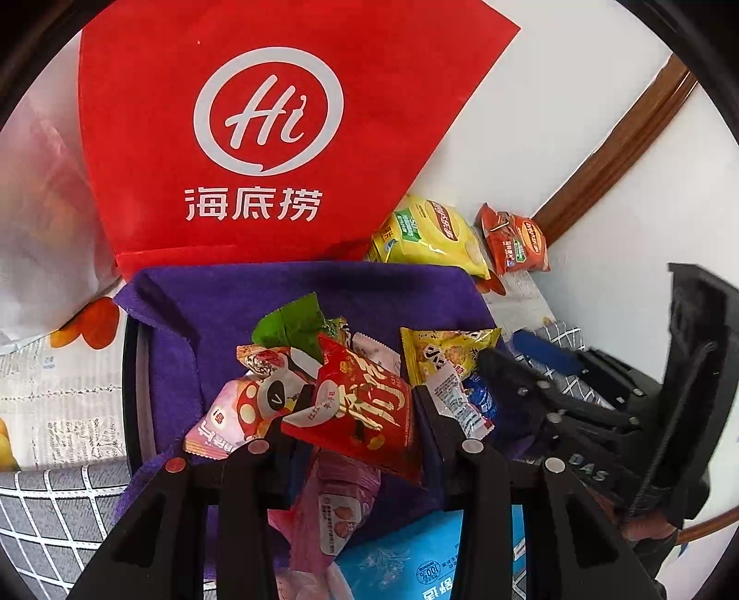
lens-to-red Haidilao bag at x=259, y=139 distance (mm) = 129
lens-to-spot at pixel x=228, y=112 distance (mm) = 106
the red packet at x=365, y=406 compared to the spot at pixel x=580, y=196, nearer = red packet at x=365, y=406
